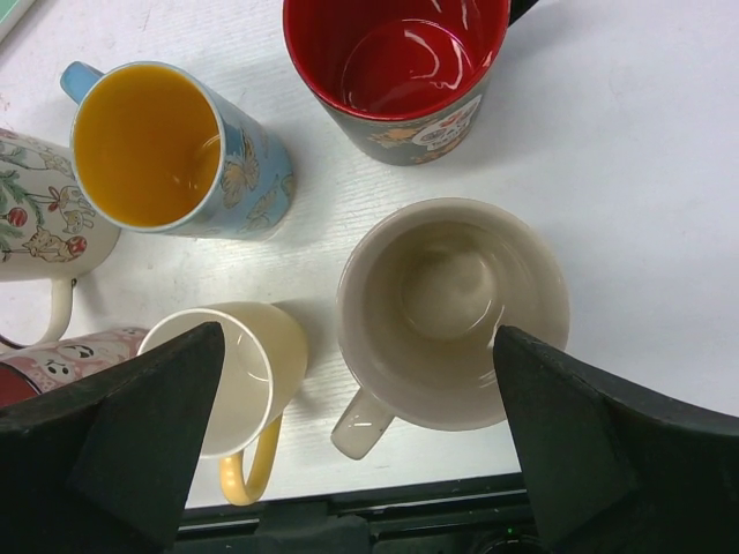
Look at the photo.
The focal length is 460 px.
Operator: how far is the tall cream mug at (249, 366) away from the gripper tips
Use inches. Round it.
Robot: Around 8 in to the tall cream mug at (249, 366).
